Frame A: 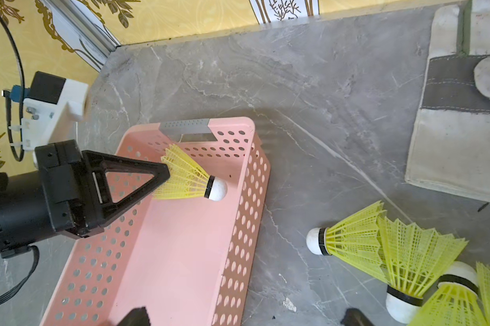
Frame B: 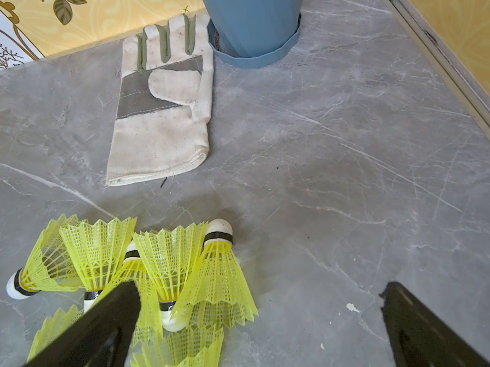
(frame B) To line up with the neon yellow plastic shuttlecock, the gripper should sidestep left.
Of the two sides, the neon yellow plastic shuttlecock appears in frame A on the right.
